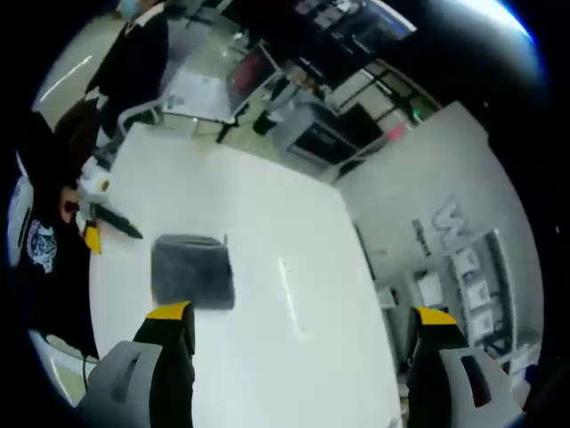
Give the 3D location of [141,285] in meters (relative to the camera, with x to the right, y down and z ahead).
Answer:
(-0.347, 0.142, 0.298)

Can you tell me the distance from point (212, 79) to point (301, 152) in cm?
196.4

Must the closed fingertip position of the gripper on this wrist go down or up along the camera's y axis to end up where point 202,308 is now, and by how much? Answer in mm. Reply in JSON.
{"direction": "down", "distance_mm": 133}

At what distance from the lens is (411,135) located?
2224 mm

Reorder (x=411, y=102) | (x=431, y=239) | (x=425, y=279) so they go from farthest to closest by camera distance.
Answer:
(x=411, y=102) → (x=431, y=239) → (x=425, y=279)

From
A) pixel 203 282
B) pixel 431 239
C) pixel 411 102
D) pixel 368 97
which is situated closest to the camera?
pixel 203 282

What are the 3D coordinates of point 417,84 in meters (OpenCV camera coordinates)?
(2.441, -2.782, 2.435)

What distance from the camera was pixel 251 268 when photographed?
533 mm

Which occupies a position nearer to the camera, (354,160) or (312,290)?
(312,290)

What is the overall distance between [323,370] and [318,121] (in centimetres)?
230.3

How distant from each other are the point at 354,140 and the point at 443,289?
2.523 metres

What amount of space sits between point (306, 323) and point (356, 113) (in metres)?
4.008

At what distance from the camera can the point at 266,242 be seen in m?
0.621

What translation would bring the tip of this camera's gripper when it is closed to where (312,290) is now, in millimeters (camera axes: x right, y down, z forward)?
(47, 191, 525)

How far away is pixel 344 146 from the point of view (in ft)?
8.263

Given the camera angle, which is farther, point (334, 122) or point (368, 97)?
point (368, 97)

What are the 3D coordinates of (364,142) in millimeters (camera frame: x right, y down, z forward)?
(1256, -1465, 3081)

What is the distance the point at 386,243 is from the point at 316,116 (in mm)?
1995

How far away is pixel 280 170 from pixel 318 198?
25.4cm

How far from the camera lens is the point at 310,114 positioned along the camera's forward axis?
2026mm

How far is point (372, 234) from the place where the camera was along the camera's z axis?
2.697 metres

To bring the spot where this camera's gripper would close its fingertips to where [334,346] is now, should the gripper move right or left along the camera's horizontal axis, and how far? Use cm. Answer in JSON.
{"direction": "right", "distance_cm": 13.2}

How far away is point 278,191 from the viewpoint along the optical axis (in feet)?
2.571

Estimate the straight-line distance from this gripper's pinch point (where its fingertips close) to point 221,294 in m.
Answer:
0.324

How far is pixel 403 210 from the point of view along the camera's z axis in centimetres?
239.2

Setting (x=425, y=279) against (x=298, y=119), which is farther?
(x=298, y=119)

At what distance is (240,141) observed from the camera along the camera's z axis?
2.090 meters
